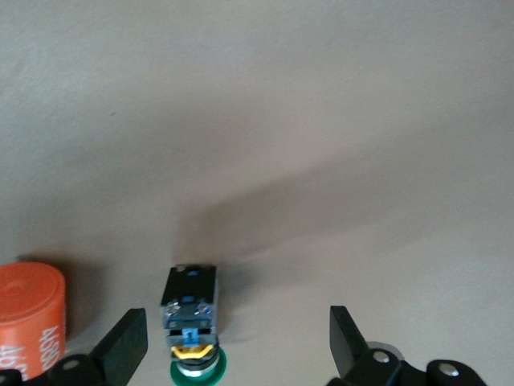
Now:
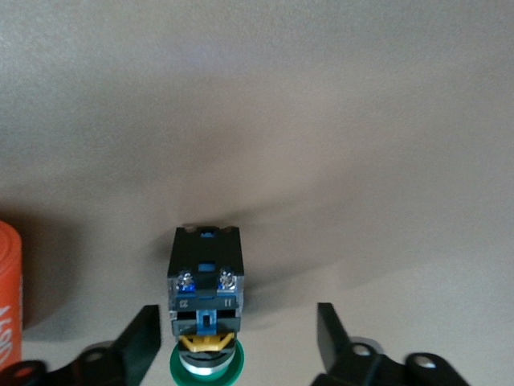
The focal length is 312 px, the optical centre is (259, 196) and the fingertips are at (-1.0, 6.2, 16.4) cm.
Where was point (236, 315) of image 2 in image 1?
[211, 332]
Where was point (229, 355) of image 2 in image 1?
[213, 361]
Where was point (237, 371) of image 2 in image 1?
[221, 372]
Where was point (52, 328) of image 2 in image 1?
[85, 340]
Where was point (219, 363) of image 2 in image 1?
[205, 367]
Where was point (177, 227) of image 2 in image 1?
[171, 267]
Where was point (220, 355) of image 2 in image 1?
[204, 361]
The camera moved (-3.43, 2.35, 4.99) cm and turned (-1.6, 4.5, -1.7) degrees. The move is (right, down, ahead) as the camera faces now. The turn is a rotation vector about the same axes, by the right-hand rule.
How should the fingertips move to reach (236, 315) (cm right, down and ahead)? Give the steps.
In image 1: (211, 332)
Lens distortion: small
Without the rotation = (211, 332) rotated by (1.6, -4.5, 1.7) degrees = (182, 322)
Parallax in x = 182 - 236 = -54 px
Pixels from centre = 182 - 259 = -77 px
Depth = (focal length * move right - pixels from centre * move ahead) / parallax = (312 * (-3.43) - (-77) * 4.99) / (-54) = (-1070.16 - (-384.23)) / (-54) = -685.93 / (-54) = 12.7 cm
Right of the camera = (x - centre x) * depth / focal length = (236 - 259) * 12.7 / 312 = -0.9 cm
Down from the camera = (y - centre y) * depth / focal length = (315 - 196) * 12.7 / 312 = 4.8 cm
From the fingertips = (right, down, depth) - fingertips = (-0.9, 4.8, 12.7) - (-1.0, 6.2, 16.4) = (0.1, -1.4, -3.7) cm
Would the fingertips close on that exact spot? maybe
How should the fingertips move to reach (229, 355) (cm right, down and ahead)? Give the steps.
In image 1: (213, 361)
Lens distortion: small
Without the rotation = (213, 361) rotated by (1.6, -4.5, 1.7) degrees = (184, 351)
Parallax in x = 184 - 229 = -45 px
Pixels from centre = 184 - 259 = -75 px
Depth = (focal length * move right - pixels from centre * move ahead) / parallax = (312 * (-3.43) - (-75) * 4.99) / (-45) = (-1070.16 - (-374.25)) / (-45) = -695.91 / (-45) = 15.5 cm
Right of the camera = (x - centre x) * depth / focal length = (229 - 259) * 15.5 / 312 = -1.5 cm
Down from the camera = (y - centre y) * depth / focal length = (355 - 196) * 15.5 / 312 = 7.9 cm
From the fingertips = (right, down, depth) - fingertips = (-1.5, 7.9, 15.5) - (-1.0, 6.2, 16.4) = (-0.5, 1.7, -0.9) cm
Would the fingertips close on that exact spot? maybe
